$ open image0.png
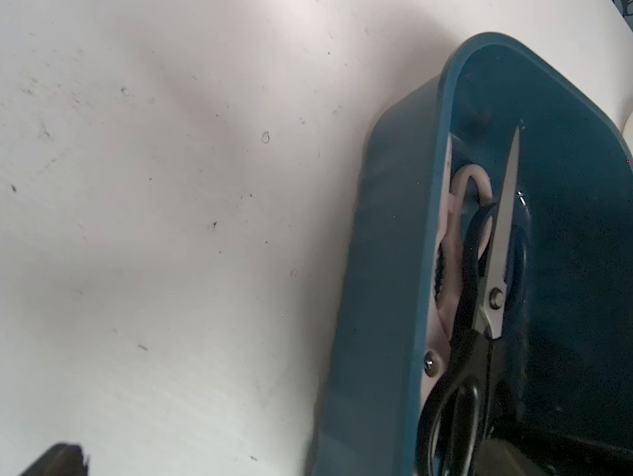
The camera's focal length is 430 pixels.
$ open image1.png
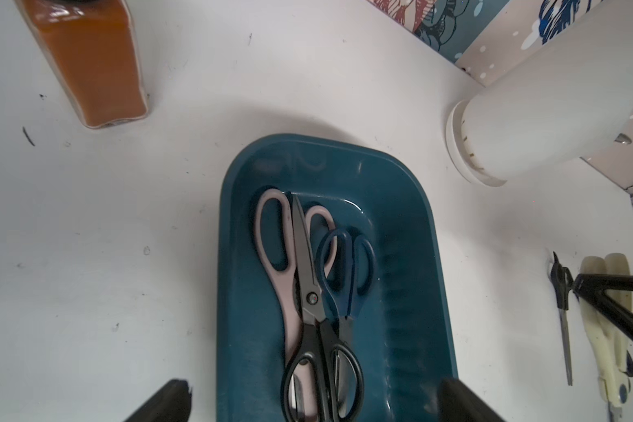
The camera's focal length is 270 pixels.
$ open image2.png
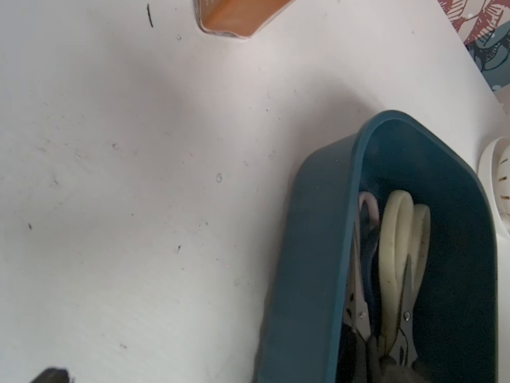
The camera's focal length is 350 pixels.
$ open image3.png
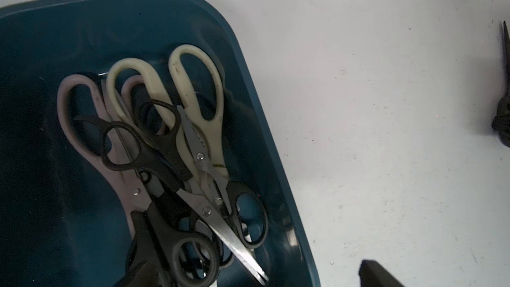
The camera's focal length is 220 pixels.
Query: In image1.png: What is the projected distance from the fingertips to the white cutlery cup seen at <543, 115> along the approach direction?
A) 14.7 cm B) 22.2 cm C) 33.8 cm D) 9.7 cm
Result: B
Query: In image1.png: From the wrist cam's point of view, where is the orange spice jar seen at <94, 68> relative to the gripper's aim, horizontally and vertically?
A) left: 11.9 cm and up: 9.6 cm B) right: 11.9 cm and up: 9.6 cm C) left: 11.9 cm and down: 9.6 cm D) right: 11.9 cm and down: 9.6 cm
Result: A
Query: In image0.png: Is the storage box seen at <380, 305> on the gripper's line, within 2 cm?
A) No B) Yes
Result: A
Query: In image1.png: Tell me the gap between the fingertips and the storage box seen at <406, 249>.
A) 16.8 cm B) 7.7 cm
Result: A
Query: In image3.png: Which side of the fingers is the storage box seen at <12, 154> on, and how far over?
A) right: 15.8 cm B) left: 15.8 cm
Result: B
